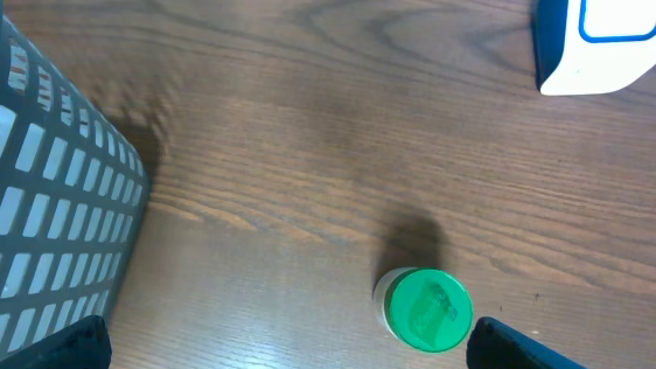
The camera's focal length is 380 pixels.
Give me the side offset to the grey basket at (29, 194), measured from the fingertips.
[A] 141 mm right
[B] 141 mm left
B
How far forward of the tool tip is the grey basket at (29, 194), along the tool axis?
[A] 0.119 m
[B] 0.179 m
A
